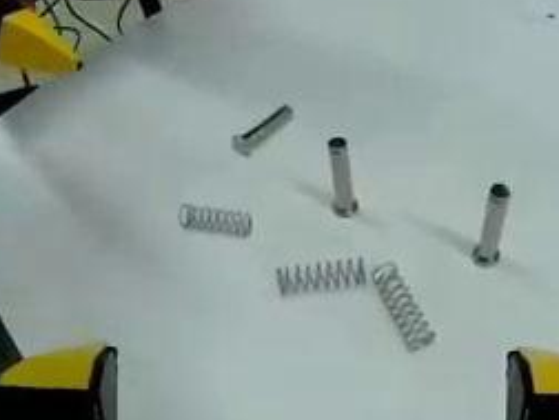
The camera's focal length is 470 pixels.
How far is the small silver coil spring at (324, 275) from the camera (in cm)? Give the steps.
Real span ≈ 5.2 cm
Opposite edges: (279, 280), (365, 272)
Span in the image = √((365 − 279)² + (280 − 272)²) = 86 px
Depth = focal length × real span ÷ span in the image = 470 × 5.2 ÷ 86 = 28.4 cm
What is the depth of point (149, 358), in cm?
24.8
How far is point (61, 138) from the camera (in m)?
0.44
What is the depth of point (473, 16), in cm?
49.9
